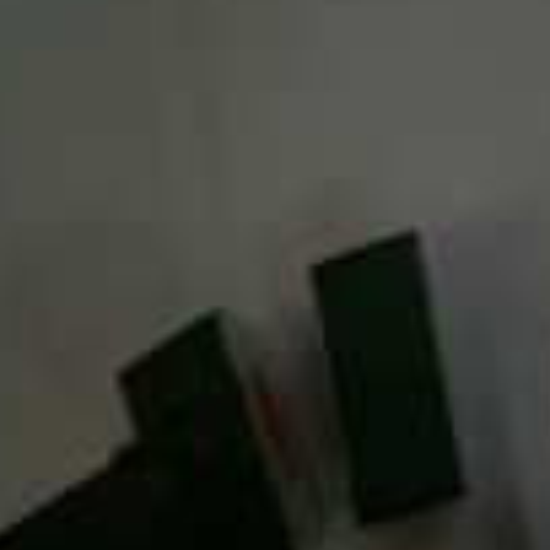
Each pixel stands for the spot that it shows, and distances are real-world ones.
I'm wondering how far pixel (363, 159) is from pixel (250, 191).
About 2.6 centimeters.
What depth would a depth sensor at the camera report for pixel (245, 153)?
Somewhere near 19.6 centimeters.
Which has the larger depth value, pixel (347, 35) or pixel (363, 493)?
The more distant is pixel (347, 35).
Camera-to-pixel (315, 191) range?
Close to 19.1 centimeters.
